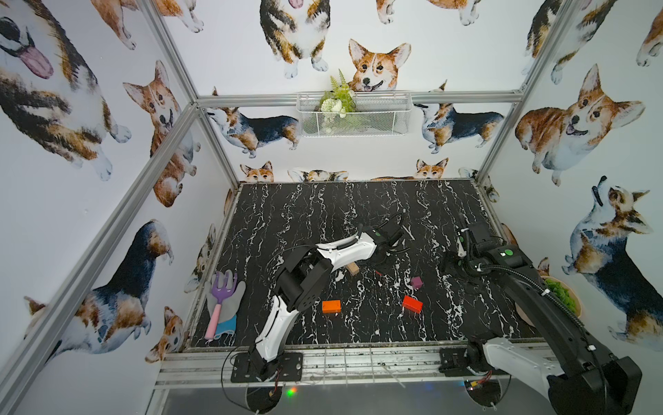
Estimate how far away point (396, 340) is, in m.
0.802
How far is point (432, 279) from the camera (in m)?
0.929
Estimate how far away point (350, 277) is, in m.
0.939
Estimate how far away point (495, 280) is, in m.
0.543
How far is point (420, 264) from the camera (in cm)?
96.9
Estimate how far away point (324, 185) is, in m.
1.232
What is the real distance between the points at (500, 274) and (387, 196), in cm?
69.7
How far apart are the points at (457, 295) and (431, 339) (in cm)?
18.3
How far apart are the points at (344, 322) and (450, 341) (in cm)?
33.9
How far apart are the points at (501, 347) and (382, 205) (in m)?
0.667
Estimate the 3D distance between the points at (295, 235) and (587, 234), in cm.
95.3
